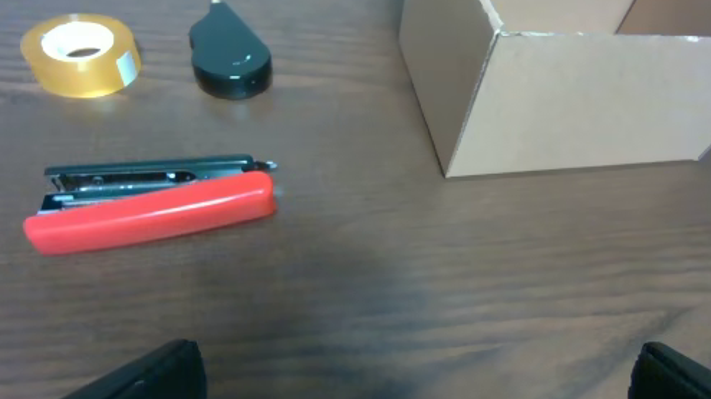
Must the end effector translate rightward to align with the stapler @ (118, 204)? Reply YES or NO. NO
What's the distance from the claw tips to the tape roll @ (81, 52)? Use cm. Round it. Around 29 centimetres, I'd say.
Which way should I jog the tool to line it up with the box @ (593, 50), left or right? Right, I think.
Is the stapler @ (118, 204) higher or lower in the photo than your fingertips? In the photo, the stapler @ (118, 204) appears higher than the fingertips.
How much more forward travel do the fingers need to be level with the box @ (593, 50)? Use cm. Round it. 15 centimetres along the approach axis.
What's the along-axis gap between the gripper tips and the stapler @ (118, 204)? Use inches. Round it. 4 inches from the fingertips.
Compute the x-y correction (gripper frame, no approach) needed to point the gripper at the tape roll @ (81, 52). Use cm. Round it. Go 19 centimetres left and 3 centimetres up.
